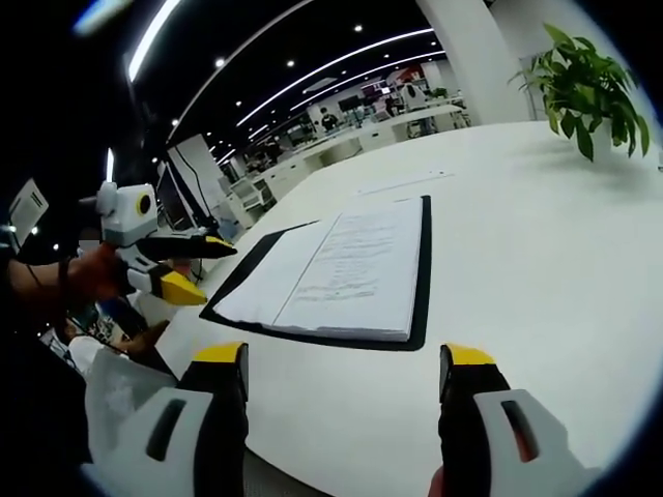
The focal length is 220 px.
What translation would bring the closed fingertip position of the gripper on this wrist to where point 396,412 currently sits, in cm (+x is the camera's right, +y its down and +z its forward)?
(4.3, 7.0, 1.6)

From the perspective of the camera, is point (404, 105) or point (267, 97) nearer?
point (404, 105)

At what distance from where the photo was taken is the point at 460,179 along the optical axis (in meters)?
0.406

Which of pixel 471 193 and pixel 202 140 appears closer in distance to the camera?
pixel 471 193

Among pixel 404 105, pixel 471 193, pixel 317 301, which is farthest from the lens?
pixel 404 105

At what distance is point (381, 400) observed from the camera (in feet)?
0.514

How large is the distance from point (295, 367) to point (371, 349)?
9.0 cm

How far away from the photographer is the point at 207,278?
613 mm

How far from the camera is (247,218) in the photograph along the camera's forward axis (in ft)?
11.568

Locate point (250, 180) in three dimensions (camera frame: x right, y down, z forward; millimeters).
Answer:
(-1388, -1127, 3069)

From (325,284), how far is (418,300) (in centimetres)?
13.5

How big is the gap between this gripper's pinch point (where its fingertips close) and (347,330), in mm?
102

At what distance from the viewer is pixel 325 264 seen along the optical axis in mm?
351

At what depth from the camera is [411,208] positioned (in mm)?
381

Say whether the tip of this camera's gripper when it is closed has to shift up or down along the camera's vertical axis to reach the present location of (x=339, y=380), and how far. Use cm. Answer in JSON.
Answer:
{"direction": "down", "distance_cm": 6.4}

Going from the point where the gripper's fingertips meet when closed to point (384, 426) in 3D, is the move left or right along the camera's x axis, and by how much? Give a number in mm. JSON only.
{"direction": "right", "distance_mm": 33}

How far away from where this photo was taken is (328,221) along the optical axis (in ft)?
1.619

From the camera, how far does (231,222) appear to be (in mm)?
3805

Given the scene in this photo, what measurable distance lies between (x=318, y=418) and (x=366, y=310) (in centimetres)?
12.9

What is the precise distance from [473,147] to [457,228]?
0.458 metres

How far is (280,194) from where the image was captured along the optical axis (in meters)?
2.914

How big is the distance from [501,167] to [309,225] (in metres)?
0.496

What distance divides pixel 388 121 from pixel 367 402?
2.882 metres

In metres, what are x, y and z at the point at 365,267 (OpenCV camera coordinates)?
(0.035, 0.020, 0.301)

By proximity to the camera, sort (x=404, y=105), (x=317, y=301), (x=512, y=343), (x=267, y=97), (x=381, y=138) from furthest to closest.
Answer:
(x=267, y=97)
(x=404, y=105)
(x=381, y=138)
(x=317, y=301)
(x=512, y=343)

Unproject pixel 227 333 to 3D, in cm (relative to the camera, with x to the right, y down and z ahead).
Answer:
(-19.7, 14.1, 32.9)
